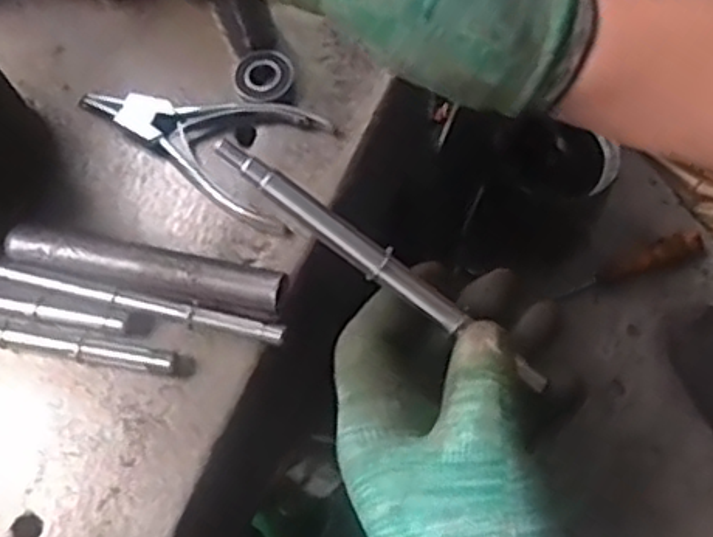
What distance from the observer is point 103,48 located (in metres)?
0.514

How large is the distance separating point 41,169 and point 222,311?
128 millimetres

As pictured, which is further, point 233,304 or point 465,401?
point 233,304

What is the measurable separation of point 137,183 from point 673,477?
592 mm

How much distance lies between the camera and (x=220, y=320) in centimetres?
43.2

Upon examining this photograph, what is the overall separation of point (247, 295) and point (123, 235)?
0.084 m

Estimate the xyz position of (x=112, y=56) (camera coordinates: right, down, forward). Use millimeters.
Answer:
(-141, -123, 511)

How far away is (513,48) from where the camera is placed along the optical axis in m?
0.327

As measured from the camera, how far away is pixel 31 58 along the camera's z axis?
1.683 ft

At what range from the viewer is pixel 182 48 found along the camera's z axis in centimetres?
51.3

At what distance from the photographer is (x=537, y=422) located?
357 millimetres

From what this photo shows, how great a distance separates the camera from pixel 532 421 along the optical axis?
0.356 metres

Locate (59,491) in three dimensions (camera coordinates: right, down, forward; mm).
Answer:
(-138, 104, 416)

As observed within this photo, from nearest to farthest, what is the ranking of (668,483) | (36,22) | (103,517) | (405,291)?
(405,291) < (103,517) < (36,22) < (668,483)

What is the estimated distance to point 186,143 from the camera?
480 millimetres

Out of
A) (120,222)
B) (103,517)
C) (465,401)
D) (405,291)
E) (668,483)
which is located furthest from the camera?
(668,483)

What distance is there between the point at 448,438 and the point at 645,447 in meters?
0.583

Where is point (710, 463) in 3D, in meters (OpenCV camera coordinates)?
(0.341, 0.188, 0.821)

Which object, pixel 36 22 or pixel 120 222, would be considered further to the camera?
pixel 36 22

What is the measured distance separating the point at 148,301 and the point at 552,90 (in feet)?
0.728

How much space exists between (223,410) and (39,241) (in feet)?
0.414

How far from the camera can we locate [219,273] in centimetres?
43.3

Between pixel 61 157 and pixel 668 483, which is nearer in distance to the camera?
pixel 61 157
